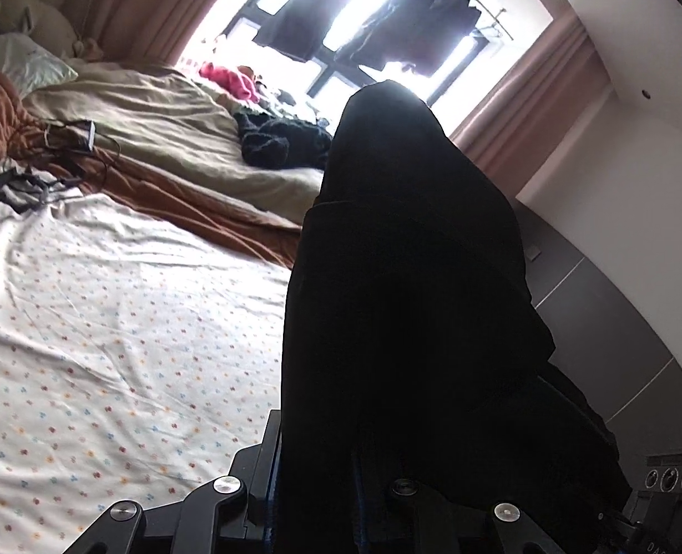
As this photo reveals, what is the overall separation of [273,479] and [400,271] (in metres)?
0.065

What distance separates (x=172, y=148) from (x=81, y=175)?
0.903 ft

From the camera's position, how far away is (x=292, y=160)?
109.0 cm

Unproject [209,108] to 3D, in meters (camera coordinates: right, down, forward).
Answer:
(-0.471, -0.654, 1.108)

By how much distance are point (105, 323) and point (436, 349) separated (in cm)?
43.3

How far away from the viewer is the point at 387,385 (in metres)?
0.097

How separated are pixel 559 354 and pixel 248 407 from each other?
64.04 inches

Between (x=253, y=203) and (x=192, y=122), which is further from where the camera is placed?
(x=192, y=122)

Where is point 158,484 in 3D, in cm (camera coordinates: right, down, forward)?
(-18.4, 20.5, 26.0)

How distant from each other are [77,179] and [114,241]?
7.73 inches

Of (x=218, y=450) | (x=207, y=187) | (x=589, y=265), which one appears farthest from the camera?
(x=589, y=265)

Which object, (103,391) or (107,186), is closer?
(103,391)

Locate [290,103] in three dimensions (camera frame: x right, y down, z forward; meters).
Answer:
(-0.265, -1.016, 1.777)

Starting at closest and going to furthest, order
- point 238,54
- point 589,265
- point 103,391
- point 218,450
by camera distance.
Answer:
1. point 103,391
2. point 218,450
3. point 589,265
4. point 238,54

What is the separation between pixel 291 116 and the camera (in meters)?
1.642

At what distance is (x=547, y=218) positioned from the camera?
176.9 cm

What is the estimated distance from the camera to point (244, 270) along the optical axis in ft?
2.223

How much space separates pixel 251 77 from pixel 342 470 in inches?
70.63

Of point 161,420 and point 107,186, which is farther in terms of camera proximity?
point 107,186

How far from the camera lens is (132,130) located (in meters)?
0.725

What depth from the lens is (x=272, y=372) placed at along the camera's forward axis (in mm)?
507

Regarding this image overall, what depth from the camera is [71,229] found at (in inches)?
17.29

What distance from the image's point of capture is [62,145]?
535 mm
